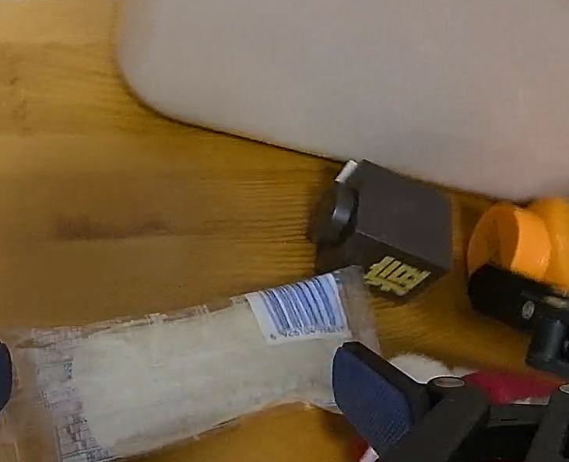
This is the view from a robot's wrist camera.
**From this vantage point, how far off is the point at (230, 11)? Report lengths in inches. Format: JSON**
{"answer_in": 6.3}

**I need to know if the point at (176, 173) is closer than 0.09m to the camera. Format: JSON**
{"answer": false}

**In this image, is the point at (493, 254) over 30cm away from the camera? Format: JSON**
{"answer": false}

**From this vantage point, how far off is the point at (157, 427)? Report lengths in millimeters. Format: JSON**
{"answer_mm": 162}

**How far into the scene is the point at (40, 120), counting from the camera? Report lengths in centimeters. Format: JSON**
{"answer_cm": 19.7}

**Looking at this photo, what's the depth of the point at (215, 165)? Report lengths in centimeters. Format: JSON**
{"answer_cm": 21.8}

